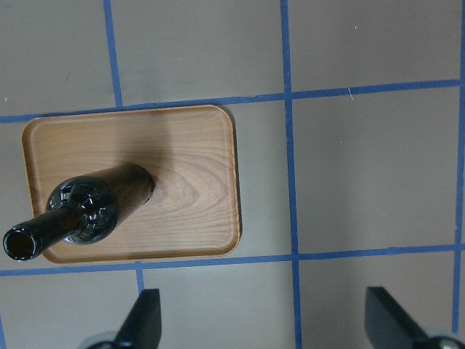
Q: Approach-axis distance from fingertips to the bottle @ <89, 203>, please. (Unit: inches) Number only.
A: 7.0
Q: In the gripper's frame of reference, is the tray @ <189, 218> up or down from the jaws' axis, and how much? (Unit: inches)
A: 1.8 down
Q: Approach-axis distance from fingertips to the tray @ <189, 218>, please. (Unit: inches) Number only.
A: 13.7
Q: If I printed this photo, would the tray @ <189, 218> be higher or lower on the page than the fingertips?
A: Higher
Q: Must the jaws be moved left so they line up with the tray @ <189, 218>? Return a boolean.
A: True
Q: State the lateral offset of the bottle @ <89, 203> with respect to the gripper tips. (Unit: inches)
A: 6.2 to the left
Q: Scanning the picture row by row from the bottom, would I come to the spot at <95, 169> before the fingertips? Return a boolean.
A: False
